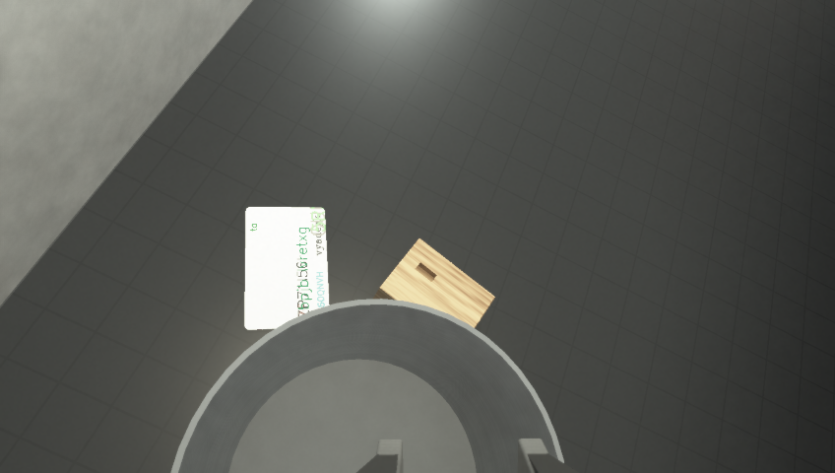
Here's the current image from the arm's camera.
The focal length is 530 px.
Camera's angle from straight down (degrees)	26
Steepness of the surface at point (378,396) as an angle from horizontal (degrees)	0
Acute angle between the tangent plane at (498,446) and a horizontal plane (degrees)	76
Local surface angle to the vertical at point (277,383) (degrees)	20
